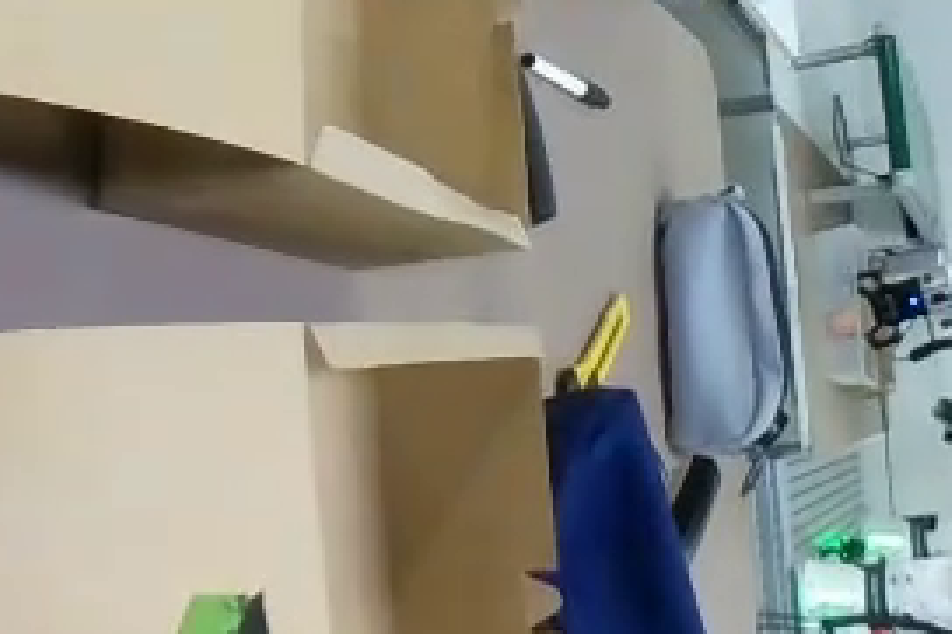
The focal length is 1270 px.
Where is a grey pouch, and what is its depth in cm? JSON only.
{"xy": [729, 380], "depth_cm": 99.9}
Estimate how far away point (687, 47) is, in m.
1.165
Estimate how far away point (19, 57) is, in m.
0.294
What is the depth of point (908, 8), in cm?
343.2
